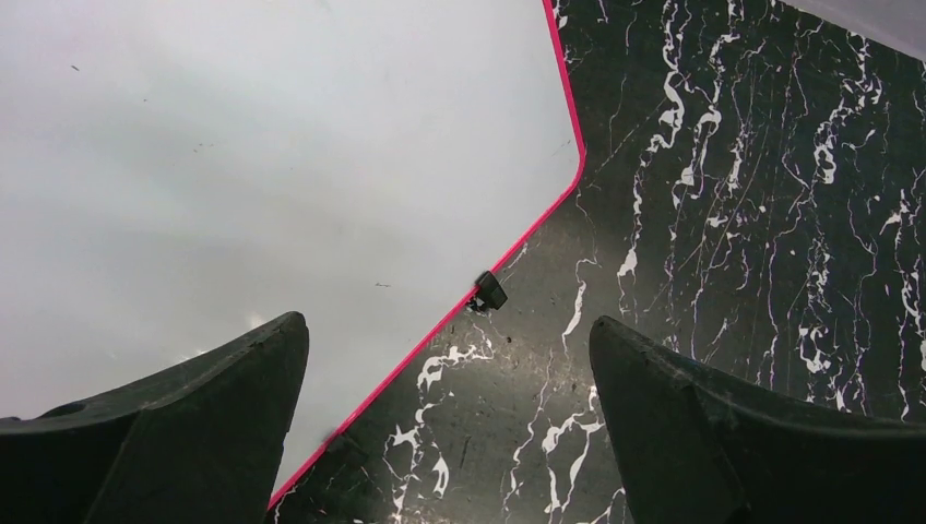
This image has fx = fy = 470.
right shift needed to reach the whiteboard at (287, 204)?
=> No.
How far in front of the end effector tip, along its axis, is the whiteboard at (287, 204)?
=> 8.3 centimeters.
